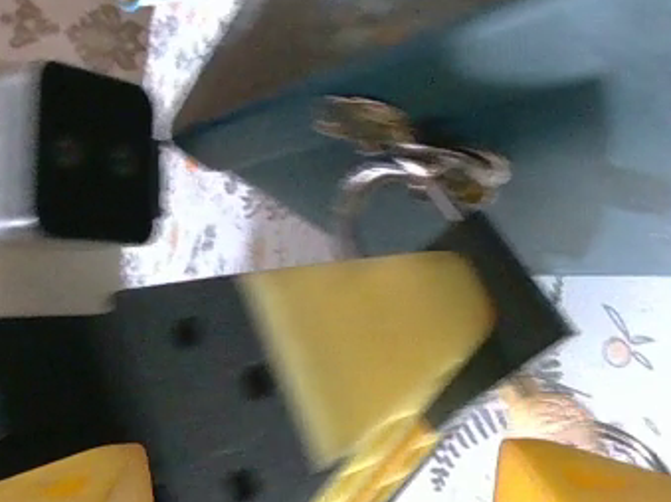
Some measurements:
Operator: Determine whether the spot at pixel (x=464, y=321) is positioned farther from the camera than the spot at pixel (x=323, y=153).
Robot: nope
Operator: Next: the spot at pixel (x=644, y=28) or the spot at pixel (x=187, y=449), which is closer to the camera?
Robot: spot at pixel (x=644, y=28)
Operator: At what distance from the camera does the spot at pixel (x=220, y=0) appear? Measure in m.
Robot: 0.508
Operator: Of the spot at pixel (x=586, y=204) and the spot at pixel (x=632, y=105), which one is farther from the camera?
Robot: spot at pixel (x=586, y=204)
